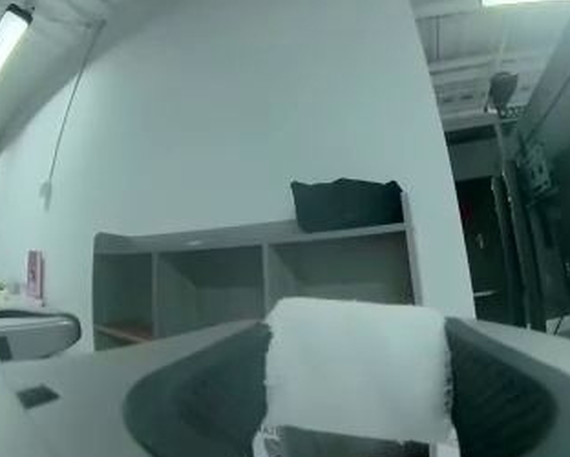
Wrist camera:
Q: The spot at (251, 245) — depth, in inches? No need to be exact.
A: 22 in.
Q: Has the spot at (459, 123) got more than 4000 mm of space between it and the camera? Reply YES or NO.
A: NO.
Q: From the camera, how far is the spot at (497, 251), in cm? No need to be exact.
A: 293 cm.
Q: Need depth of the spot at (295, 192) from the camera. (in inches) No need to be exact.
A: 22 in.
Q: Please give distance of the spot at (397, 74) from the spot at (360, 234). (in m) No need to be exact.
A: 0.42 m.
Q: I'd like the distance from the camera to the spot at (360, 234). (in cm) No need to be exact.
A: 45 cm.
